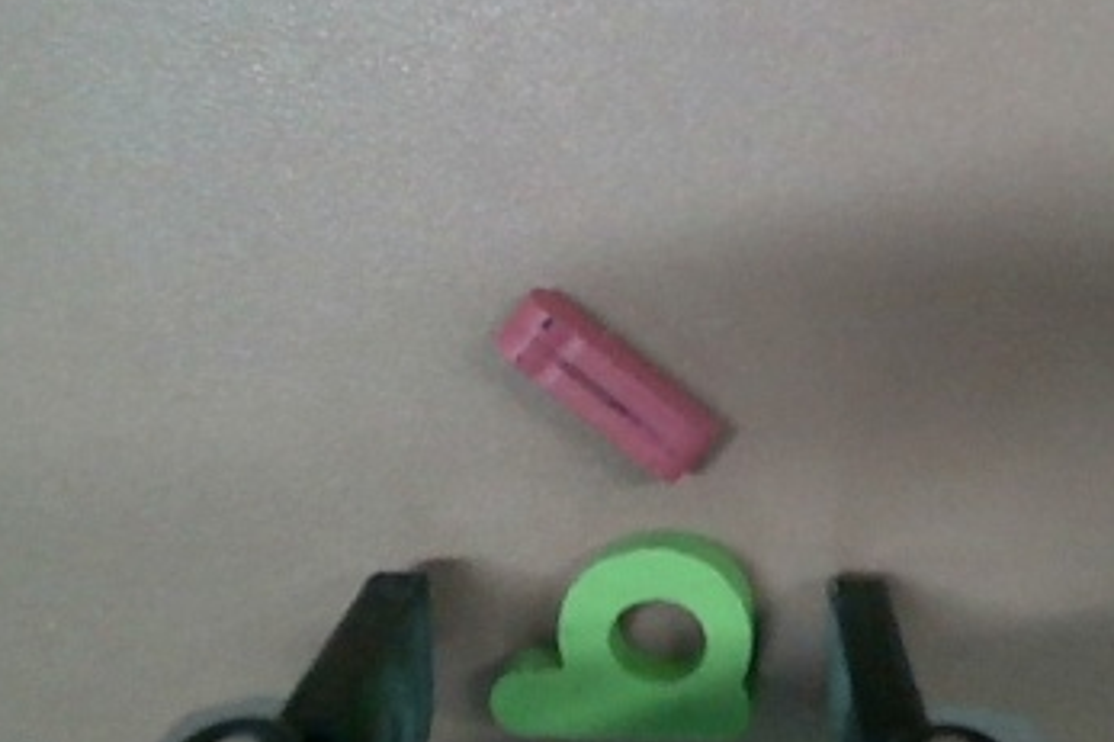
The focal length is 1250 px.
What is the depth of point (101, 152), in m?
0.162
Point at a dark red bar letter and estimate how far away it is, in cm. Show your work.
Position in the image: (608, 380)
Edges: (516, 309), (704, 461)
Apparent size = sqrt((704 - 516)^2 + (461 - 309)^2) = 242 px
True size ≈ 2.9 cm
Depth = focal length * true size / apparent size = 1250 * 2.9 / 242 = 15.0 cm
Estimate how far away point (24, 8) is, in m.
0.161
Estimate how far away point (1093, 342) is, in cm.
15.1
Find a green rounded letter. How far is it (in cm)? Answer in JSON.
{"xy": [650, 647], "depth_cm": 15.8}
